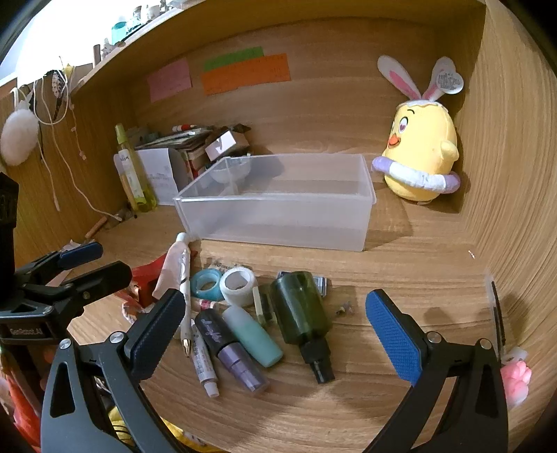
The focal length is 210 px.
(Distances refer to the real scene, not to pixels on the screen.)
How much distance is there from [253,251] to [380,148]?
1.138 ft

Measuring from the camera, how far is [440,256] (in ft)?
0.709

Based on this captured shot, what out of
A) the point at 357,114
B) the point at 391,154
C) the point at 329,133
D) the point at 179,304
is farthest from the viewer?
the point at 329,133

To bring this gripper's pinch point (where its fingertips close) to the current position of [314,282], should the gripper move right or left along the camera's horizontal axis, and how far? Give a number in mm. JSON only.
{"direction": "right", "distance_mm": 33}

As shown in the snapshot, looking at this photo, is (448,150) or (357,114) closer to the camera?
(448,150)

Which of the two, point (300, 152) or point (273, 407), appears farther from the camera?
point (300, 152)

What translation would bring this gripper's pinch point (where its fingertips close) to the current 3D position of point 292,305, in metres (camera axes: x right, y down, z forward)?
(0.013, 0.021, 0.031)

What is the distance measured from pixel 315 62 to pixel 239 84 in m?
0.172

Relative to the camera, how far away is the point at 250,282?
0.684 ft

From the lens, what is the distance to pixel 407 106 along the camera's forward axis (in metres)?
0.257

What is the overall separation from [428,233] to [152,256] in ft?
1.396

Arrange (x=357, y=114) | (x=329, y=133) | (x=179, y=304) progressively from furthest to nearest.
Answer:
(x=329, y=133) > (x=357, y=114) > (x=179, y=304)

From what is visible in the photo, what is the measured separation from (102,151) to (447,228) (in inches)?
30.30

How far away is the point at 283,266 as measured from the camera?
0.255m

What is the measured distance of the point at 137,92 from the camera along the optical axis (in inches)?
17.16

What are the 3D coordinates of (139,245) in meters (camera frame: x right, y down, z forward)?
(-0.245, 0.027, 0.336)

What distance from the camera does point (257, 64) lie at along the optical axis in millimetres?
354

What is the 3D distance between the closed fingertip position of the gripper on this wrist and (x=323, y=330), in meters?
0.056

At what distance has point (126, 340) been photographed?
6.1cm

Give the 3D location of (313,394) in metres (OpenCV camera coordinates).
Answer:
(0.031, 0.128, 0.131)

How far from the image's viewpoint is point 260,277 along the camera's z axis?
0.805ft

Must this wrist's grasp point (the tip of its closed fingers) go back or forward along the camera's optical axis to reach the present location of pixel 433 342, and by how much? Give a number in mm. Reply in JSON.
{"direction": "back", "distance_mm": 72}

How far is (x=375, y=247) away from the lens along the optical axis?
0.837ft

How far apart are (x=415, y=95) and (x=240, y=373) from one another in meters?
0.465

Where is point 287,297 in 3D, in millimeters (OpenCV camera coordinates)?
(10, 52, 165)

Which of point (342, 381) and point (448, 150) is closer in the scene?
point (342, 381)

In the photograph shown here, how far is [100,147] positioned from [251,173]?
429 millimetres
